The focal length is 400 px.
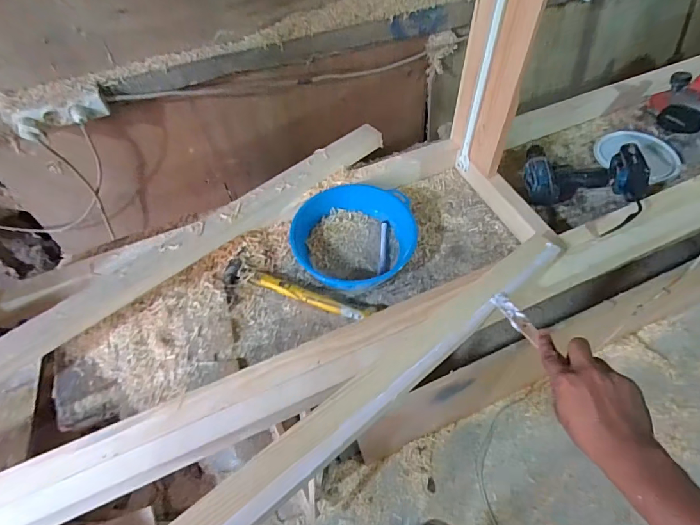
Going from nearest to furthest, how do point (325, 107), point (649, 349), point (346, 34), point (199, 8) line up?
1. point (199, 8)
2. point (346, 34)
3. point (325, 107)
4. point (649, 349)

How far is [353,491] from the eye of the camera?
1.250 meters

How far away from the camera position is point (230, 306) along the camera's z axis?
72.0 cm

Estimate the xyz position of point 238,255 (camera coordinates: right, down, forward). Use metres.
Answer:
(-0.209, -0.013, 0.764)

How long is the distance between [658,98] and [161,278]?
1.158m

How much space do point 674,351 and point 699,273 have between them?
0.994 feet

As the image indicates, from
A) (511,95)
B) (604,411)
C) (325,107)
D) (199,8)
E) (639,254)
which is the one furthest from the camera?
(325,107)

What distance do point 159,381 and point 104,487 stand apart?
15.4cm

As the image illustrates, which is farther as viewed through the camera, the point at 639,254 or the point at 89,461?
the point at 639,254

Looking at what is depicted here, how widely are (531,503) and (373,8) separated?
1.497m

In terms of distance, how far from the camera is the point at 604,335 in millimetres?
1149

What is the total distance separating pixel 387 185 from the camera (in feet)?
2.797

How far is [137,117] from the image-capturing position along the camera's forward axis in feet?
3.318

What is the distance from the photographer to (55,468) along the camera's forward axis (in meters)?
0.546

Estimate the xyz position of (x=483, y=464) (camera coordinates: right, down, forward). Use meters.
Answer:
(0.435, 0.653, 1.281)

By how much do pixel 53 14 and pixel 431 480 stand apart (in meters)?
1.517

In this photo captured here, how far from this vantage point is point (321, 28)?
102.2cm

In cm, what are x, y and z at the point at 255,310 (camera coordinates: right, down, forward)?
(-16.7, 8.5, 72.3)

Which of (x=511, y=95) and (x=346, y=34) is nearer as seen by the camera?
(x=511, y=95)

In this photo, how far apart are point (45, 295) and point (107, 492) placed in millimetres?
359

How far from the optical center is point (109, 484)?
54.2 centimetres

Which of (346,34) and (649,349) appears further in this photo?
(649,349)

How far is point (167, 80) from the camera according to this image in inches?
37.99
